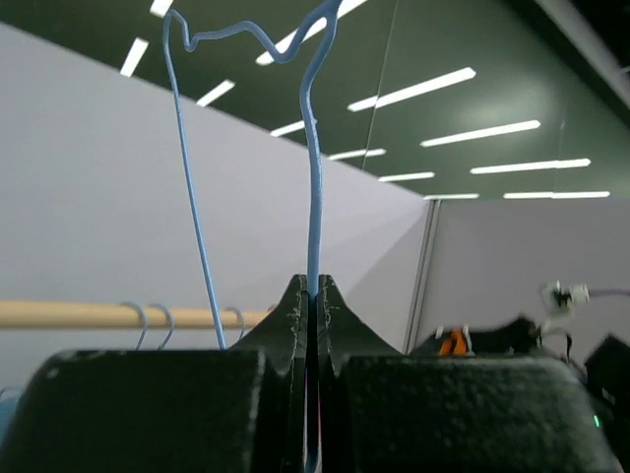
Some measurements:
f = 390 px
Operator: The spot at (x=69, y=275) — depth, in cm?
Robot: approx. 62.2cm
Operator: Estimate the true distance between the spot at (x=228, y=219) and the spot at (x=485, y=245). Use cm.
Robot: approx. 68.5cm
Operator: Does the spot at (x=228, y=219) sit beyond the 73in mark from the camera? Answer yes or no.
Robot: no
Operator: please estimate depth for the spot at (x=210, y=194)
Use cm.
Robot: approx. 76.5cm
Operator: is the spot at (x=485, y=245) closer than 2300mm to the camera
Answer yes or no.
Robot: yes
